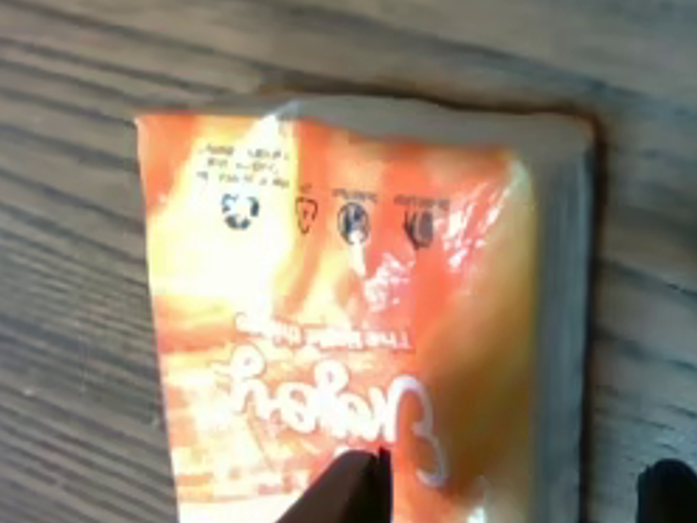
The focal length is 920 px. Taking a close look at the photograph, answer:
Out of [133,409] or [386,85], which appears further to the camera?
[133,409]

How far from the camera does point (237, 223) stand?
11.1 centimetres

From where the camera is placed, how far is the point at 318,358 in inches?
4.32

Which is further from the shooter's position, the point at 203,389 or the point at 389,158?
the point at 203,389

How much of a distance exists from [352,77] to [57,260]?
6.6cm

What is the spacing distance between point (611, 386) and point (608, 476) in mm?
14

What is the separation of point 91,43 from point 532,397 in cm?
8.8

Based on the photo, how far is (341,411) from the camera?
0.11 m

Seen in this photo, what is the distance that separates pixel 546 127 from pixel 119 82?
0.231 ft

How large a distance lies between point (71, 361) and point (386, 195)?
0.09 meters

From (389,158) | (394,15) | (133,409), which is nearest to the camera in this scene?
(389,158)

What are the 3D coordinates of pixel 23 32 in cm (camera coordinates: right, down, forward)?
(-5.0, -3.7, 15.2)

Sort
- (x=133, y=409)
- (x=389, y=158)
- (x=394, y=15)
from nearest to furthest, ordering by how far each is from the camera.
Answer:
(x=389, y=158) → (x=394, y=15) → (x=133, y=409)

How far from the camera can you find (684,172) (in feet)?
0.35

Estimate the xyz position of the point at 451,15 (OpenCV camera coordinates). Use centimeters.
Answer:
(1.3, -3.2, 11.6)

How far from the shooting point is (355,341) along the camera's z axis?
10.6 cm

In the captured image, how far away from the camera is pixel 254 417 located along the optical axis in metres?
0.12

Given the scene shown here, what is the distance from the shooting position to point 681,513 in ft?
0.25

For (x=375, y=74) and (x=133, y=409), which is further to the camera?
(x=133, y=409)

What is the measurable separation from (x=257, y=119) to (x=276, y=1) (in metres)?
0.03

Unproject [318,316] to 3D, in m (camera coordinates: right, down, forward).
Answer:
(-0.003, 0.006, 0.108)

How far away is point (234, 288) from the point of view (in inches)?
4.47

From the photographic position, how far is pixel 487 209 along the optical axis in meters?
0.10
